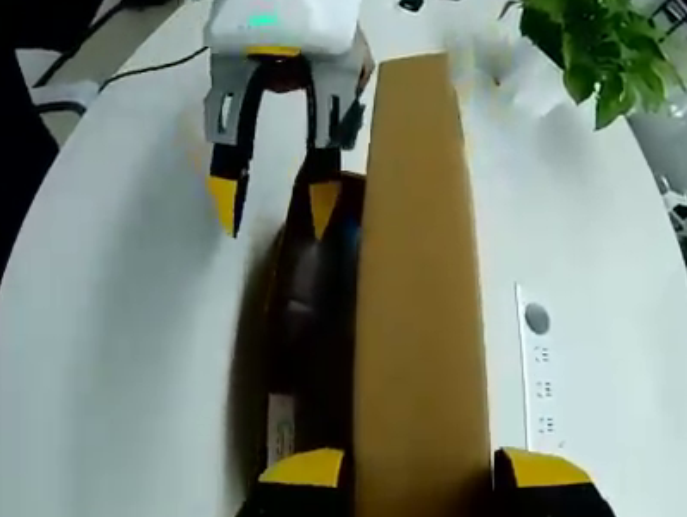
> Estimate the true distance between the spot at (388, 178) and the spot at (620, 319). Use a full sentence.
The estimated distance from the spot at (620, 319) to the spot at (388, 178) is 50.6 cm.
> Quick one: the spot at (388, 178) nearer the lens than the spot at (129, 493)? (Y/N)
Y
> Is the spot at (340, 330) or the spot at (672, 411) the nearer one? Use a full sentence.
Between the spot at (340, 330) and the spot at (672, 411), the one closer to the camera is the spot at (340, 330).
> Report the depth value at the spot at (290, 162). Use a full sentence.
The depth of the spot at (290, 162) is 39.2 cm.
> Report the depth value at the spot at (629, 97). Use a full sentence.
The z-distance from the camera to the spot at (629, 97) is 41.2 cm.
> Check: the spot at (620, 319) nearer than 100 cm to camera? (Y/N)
Y
